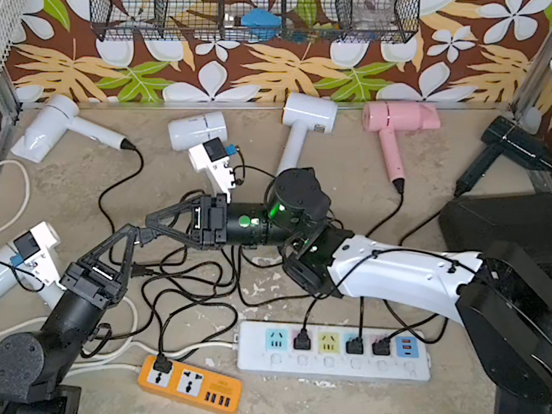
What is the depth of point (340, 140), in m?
1.178
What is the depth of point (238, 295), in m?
0.939
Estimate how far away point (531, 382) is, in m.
0.484
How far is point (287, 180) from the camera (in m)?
0.643
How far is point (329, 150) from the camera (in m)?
1.142
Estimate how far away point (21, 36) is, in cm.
112.2
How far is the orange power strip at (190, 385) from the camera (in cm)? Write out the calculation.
Physical size ≈ 16.6 cm
Edge pixels: (139, 370), (242, 400)
Size in the image = √((242 - 139)² + (400 - 370)²) = 107 px
Focal length ≈ 530 px
Depth = focal length · physical size / size in the image = 530 · 16.6 / 107 = 82.2 cm
